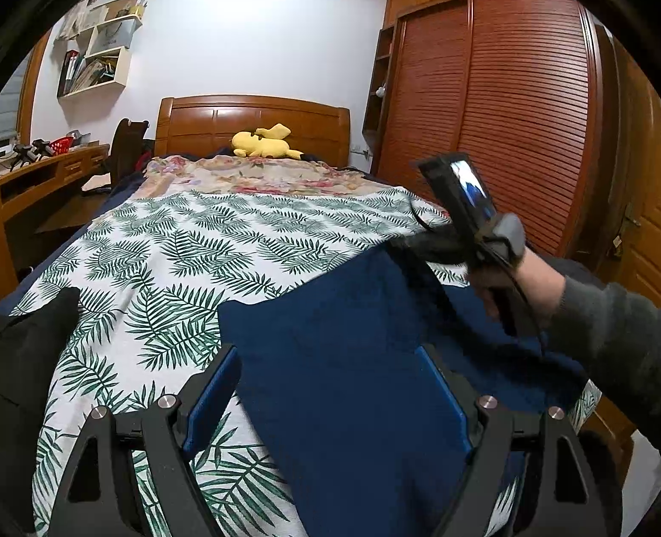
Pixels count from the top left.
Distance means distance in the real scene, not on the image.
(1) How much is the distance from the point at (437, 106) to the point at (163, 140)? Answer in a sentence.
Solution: Measured point to point, the point at (437, 106) and the point at (163, 140) are 1679 mm apart.
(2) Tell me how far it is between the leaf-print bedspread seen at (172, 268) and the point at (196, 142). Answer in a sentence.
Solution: The segment joining the leaf-print bedspread seen at (172, 268) and the point at (196, 142) has a length of 1458 mm.
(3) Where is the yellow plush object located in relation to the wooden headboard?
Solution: The yellow plush object is lying on the bed in front of the wooden headboard.
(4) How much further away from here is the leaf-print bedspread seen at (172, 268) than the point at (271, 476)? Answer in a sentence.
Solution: The leaf-print bedspread seen at (172, 268) is more remote from the camera than the point at (271, 476) by 249 mm.
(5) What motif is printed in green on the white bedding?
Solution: Leaves
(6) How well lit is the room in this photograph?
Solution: The room is brightly and fairly evenly lit.
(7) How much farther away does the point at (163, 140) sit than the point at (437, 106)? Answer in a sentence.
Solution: The additional distance from the camera to the point at (163, 140), beyond the point at (437, 106), is 197 mm.
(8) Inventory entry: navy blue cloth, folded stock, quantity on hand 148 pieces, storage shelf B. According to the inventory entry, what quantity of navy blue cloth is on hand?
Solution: 148 pieces
